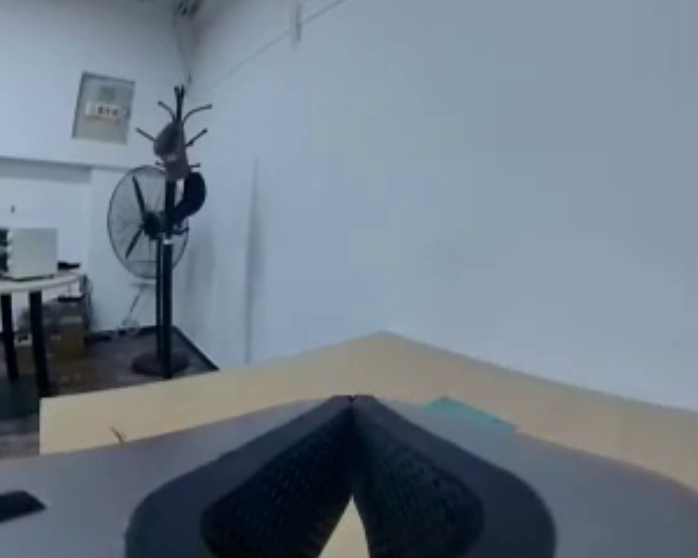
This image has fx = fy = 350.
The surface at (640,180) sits 66 cm from the camera.
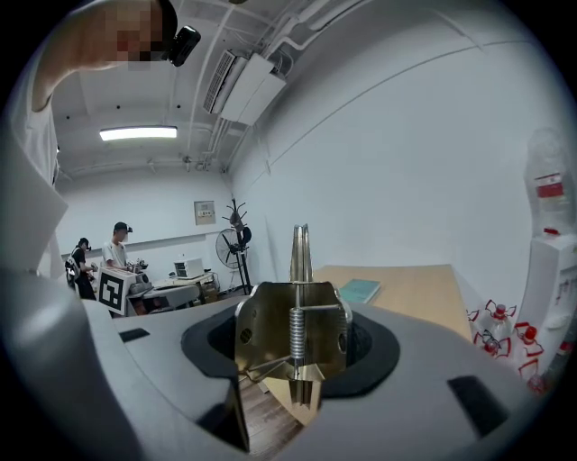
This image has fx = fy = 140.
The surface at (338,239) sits 120 cm from the camera.
